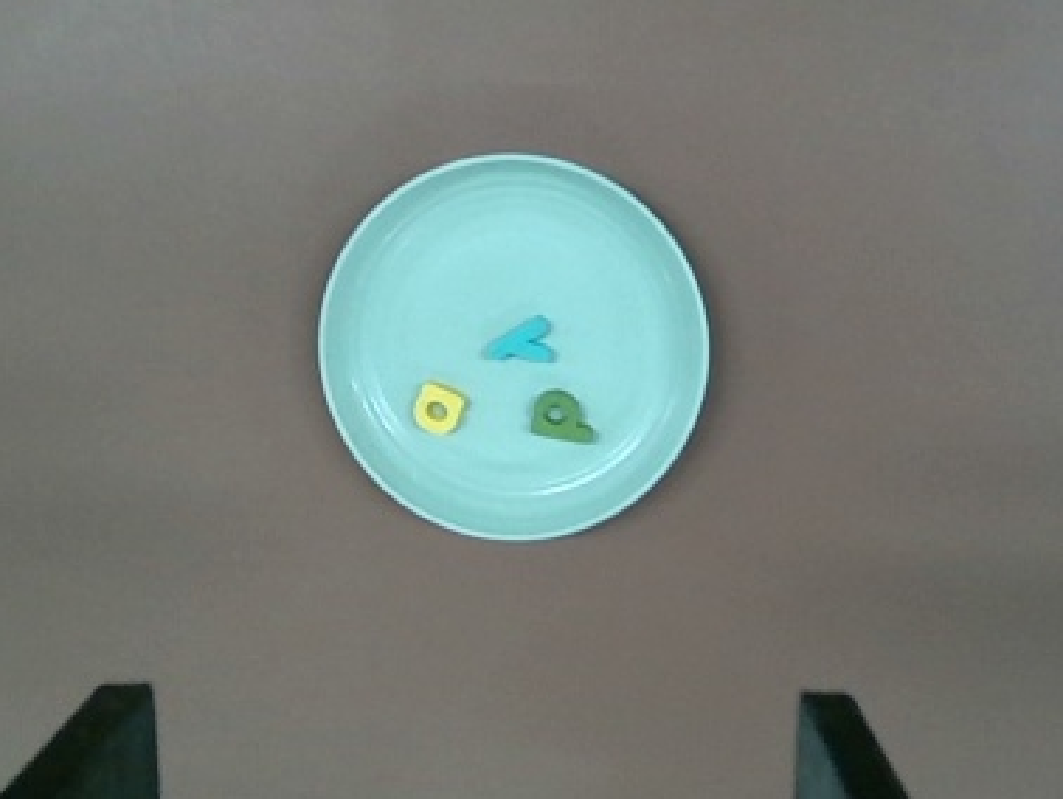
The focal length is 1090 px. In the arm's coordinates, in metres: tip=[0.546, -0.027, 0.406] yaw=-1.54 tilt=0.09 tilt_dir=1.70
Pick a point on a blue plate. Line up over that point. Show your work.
Blue plate: pixel (510, 313)
Going straight down, the gripper lands at: (600, 336)
Gap right in the picture: about -0.047 m
Gap up in the picture: about 0.012 m
Picture right, in the arm's axes = (cos(yaw), sin(yaw)) = (cos(-1.54), sin(-1.54)) = (0.031, -1.000)
Picture up, in the arm's axes = (-sin(yaw), cos(yaw)) = (1.000, 0.031)
Move = gap right * picture right + gap up * picture up = -0.047 * (0.031, -1.000) + 0.012 * (1.000, 0.031) = (0.011, 0.047) m
Goal = tip + move = (0.546, -0.027) + (0.011, 0.047) = (0.557, 0.020) m
Length of the move = sqrt(0.011^2 + 0.047^2) = 0.048 m
Lined up before moving (within 0.02 m)? 0.048 >= 0.02, so no
